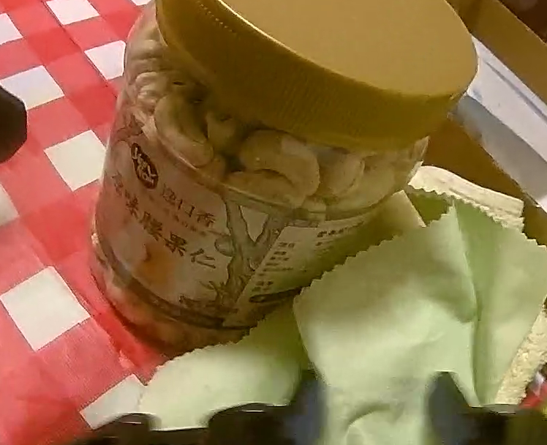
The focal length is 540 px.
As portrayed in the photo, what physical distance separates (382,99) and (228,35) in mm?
35

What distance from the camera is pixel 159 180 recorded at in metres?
0.140

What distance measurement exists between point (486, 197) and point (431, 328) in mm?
90

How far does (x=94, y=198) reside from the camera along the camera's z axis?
0.721 ft

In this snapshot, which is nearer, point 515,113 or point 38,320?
point 38,320

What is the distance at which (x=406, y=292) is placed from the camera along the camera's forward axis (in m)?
0.149

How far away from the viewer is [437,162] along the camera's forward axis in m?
0.246

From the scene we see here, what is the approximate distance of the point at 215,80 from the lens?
118mm

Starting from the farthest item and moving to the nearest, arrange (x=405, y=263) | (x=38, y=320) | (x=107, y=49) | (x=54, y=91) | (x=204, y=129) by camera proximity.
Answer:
(x=107, y=49)
(x=54, y=91)
(x=38, y=320)
(x=405, y=263)
(x=204, y=129)

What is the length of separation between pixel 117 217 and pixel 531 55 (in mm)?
362

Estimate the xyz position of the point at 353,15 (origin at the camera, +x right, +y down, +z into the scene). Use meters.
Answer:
(0.016, -0.046, 0.115)

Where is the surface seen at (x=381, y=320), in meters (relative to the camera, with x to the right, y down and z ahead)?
(0.029, 0.027, 0.147)

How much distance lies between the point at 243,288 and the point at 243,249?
0.018 m

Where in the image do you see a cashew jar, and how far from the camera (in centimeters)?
(276, 158), 12.5 centimeters

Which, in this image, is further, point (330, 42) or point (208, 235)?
point (208, 235)

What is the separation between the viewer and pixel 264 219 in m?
0.139

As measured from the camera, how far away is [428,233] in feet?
0.490

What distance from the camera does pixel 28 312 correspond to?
7.09 inches

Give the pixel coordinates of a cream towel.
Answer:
[525, 356]

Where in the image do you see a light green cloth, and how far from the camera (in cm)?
[415, 304], 14.8 cm
